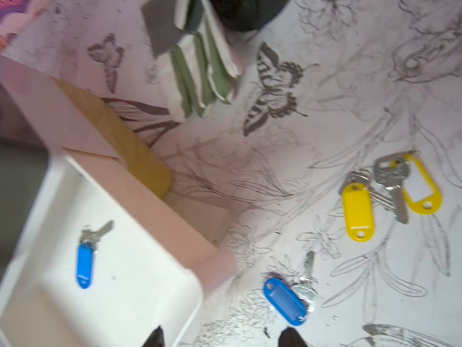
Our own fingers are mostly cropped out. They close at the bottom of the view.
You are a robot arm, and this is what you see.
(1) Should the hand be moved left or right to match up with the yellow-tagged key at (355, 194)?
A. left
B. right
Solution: B
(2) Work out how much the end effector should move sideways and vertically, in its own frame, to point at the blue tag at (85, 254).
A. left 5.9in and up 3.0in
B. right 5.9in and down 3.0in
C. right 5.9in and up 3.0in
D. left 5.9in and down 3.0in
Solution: D
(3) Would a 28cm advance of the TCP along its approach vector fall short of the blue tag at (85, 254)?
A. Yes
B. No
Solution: B
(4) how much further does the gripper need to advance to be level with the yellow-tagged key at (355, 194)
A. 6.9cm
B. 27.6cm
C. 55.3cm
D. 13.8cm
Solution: D
